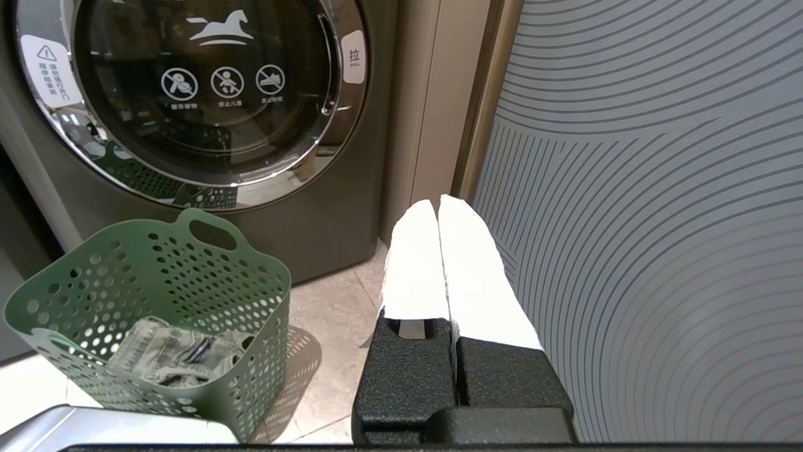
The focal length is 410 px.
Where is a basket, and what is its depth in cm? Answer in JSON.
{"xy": [156, 302], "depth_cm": 88.2}
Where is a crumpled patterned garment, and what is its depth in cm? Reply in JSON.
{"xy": [169, 358], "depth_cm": 81.4}
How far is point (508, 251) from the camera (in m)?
0.629
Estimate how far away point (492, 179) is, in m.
0.598
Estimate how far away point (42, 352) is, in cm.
61.9
